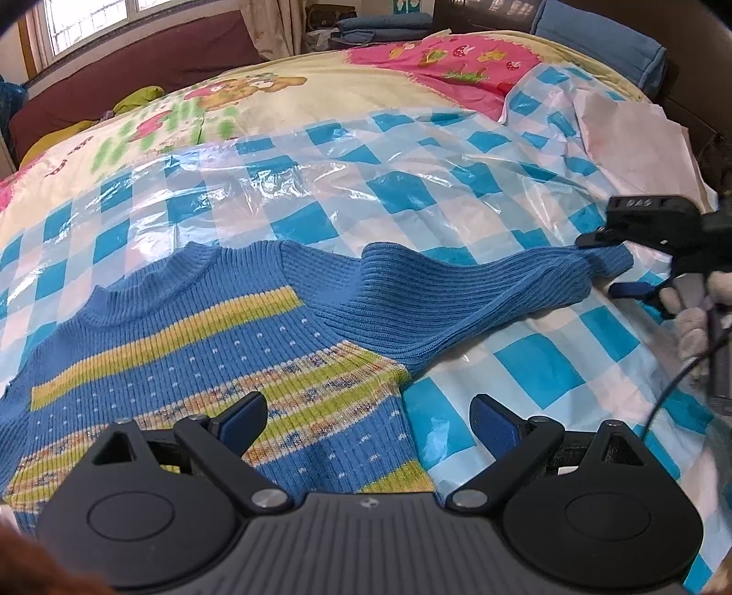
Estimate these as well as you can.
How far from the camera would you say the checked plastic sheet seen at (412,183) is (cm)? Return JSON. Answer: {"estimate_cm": 34.2}
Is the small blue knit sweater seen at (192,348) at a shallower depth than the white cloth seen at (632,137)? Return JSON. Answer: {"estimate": true}
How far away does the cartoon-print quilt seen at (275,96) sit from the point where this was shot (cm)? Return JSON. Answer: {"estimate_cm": 60.1}
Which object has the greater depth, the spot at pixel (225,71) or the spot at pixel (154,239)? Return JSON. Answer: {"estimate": "spot at pixel (225,71)"}
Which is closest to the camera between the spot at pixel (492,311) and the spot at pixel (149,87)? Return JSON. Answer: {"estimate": "spot at pixel (492,311)"}
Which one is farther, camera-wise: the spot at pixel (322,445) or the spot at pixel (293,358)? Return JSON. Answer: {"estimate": "spot at pixel (293,358)"}
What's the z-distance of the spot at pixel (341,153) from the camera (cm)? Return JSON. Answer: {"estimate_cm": 40.9}
